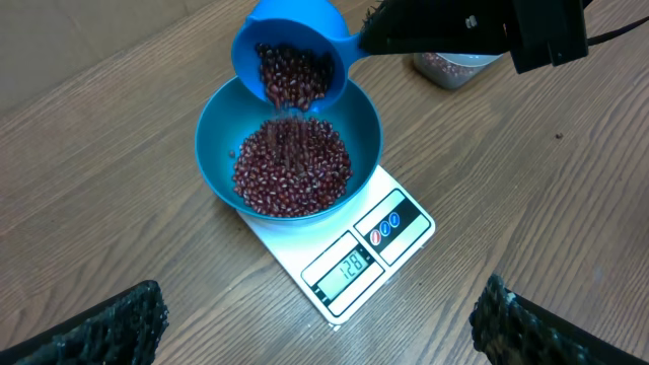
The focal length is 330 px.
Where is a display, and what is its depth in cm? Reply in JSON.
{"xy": [332, 284], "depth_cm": 32.1}
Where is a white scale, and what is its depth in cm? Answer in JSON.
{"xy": [341, 251], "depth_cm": 33.3}
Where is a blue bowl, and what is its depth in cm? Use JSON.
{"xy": [235, 115], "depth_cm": 34.1}
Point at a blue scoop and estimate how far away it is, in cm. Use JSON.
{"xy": [302, 23], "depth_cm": 20.3}
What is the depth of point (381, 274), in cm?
32.9
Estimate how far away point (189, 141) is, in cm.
40.8
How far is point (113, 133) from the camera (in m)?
0.411
